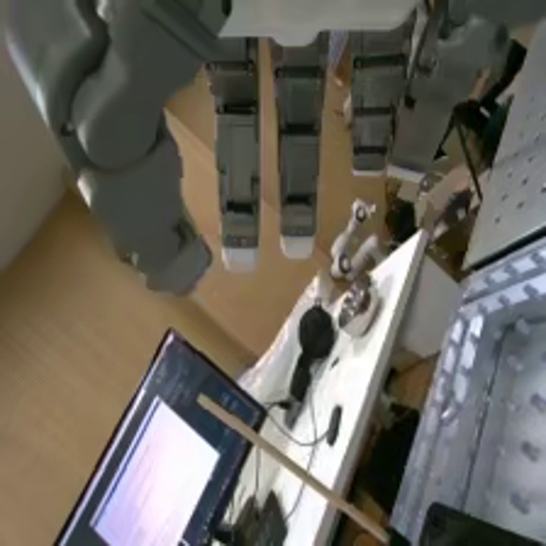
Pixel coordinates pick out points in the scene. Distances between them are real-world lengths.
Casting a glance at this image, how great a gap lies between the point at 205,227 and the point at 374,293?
2.113 m

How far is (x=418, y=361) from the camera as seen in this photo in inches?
77.60

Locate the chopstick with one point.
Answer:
[296,466]

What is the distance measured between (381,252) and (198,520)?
210.0cm

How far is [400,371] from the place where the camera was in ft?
6.889

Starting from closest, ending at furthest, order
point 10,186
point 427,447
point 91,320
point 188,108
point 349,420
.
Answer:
point 427,447 < point 349,420 < point 10,186 < point 91,320 < point 188,108

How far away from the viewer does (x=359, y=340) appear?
75.4 centimetres

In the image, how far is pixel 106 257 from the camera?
8.271 feet

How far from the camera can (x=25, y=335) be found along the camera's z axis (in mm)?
2340

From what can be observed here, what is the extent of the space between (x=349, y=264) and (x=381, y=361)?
1998 mm

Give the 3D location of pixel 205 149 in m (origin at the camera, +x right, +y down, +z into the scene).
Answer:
(-0.603, -0.785, 2.849)

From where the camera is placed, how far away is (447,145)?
2.022 metres

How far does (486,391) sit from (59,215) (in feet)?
9.581

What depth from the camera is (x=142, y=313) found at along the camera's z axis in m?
2.498

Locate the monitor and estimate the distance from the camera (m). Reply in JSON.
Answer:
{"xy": [159, 457], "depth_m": 0.857}

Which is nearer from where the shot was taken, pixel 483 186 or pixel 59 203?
pixel 483 186

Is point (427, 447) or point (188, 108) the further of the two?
point (188, 108)

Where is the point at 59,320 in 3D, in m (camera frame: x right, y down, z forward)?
(-1.565, 0.265, 2.391)

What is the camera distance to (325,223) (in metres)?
3.025
